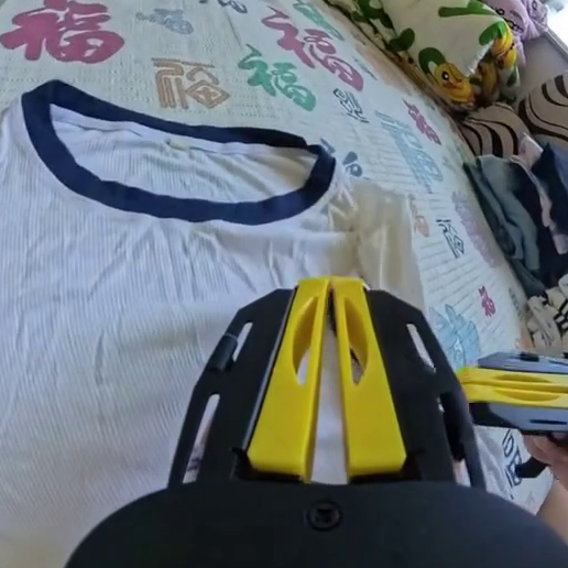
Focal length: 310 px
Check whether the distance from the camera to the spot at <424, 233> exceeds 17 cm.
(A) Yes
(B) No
A
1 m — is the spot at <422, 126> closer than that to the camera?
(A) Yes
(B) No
A
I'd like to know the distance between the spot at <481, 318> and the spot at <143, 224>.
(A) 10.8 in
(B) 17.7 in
B
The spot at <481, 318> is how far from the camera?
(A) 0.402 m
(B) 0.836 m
A
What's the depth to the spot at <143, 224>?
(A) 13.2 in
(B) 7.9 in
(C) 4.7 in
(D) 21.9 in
B
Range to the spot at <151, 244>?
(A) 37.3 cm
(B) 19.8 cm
B
